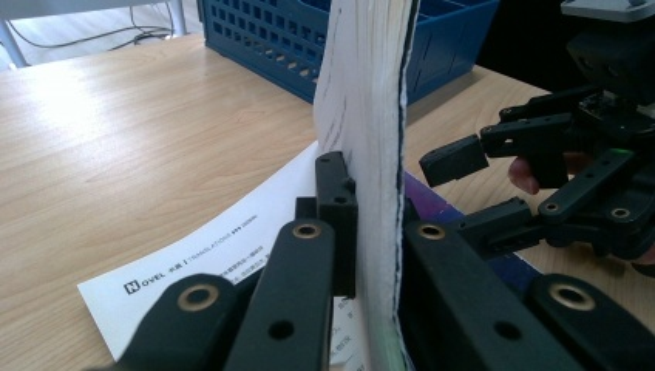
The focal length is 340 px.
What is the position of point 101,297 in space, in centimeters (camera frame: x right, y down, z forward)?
(-11.6, 5.7, 17.0)

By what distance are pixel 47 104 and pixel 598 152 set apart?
1.324ft

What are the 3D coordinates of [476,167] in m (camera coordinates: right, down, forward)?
(0.098, -0.012, 0.221)

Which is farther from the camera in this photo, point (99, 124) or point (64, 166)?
point (99, 124)

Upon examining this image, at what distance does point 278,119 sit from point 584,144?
233mm

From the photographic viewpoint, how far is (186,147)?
0.27 meters

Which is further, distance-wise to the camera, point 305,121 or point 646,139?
point 305,121

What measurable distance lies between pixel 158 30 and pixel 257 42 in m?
1.87

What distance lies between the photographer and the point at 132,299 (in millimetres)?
171

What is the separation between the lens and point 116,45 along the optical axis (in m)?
1.70

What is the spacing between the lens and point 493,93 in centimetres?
40.9

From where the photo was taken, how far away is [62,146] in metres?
0.26

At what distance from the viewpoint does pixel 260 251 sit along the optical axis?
0.660ft

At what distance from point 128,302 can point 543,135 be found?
24.3cm

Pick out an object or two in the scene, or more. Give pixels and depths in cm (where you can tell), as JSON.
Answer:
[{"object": "white printed sheet", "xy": [224, 238], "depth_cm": 20.5}, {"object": "page block", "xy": [369, 139]}]

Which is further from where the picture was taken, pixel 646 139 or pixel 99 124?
pixel 99 124

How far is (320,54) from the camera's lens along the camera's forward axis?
308 mm

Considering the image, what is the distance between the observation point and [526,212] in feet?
0.49
